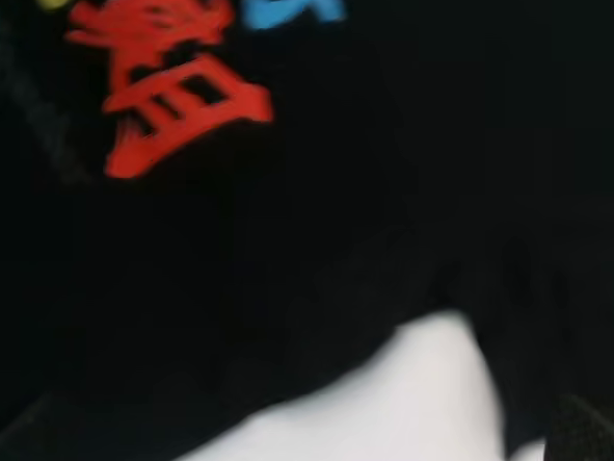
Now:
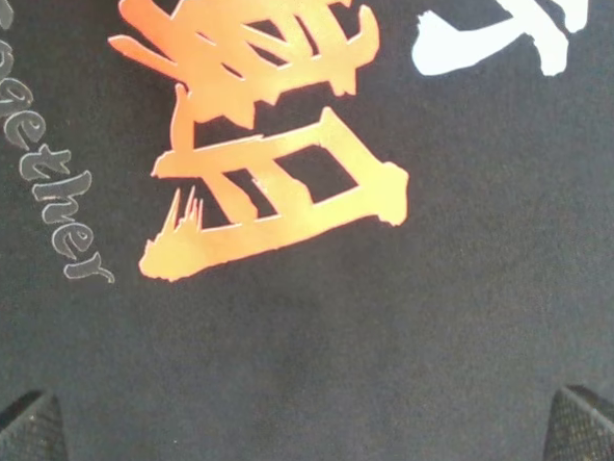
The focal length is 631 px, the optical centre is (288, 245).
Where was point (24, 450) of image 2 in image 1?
on the gripper
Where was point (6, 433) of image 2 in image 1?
on the gripper
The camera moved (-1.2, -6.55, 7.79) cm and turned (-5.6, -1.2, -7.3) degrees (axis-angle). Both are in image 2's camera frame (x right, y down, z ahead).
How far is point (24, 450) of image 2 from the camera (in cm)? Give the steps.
Match in image 1: it moves with the camera, so can't triangulate
Estimated depth ≈ 10.0 cm
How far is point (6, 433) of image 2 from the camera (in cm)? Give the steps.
Match in image 1: it moves with the camera, so can't triangulate
Estimated depth ≈ 9.8 cm
